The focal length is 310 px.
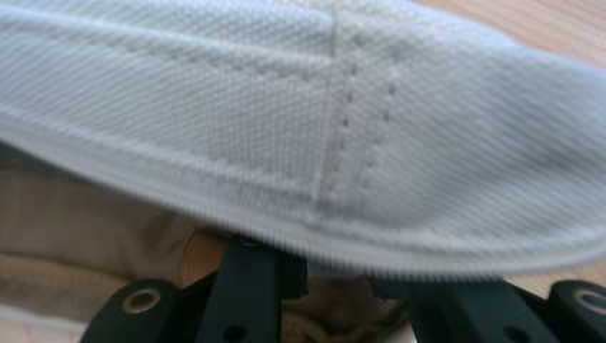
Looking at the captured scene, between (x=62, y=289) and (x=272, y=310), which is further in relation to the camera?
(x=62, y=289)

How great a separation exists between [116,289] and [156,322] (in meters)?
0.052

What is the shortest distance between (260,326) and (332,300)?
44 millimetres

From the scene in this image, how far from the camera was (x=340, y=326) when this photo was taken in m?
0.087

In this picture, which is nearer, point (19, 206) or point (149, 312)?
point (149, 312)

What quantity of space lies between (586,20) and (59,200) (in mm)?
252

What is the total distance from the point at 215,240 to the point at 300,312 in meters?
0.032

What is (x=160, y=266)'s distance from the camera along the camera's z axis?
0.094 m

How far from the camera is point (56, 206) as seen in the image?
10.4 centimetres

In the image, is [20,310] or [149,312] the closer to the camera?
[149,312]

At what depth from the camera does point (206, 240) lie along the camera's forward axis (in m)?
0.091

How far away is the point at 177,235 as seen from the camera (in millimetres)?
97

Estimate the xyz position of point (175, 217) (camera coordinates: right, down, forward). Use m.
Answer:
(-0.041, 0.015, 0.100)

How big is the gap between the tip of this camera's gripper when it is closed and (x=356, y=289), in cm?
3.7

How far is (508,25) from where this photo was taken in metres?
0.162

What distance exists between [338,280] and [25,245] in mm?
101

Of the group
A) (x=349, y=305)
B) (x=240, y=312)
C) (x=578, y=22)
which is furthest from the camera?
(x=578, y=22)

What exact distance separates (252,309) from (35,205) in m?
0.100

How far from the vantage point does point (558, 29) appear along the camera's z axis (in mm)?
158

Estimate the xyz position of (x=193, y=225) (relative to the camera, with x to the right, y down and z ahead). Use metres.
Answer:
(-0.034, 0.017, 0.098)

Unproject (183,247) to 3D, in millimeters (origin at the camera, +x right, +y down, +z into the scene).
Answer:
(-36, 23, 94)

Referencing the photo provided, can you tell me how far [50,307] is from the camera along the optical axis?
0.092 meters

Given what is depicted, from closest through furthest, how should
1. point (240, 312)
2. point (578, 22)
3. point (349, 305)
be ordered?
point (240, 312) < point (349, 305) < point (578, 22)

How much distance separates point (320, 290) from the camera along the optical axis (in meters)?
0.089

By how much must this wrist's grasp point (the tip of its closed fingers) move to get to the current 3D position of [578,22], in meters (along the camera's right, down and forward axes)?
(0.133, -0.083, 0.047)

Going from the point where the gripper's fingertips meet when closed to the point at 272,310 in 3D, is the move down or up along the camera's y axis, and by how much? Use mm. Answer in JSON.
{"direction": "down", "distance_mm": 17}

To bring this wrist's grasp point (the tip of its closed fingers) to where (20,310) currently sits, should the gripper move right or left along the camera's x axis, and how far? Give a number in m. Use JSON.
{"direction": "left", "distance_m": 0.093}
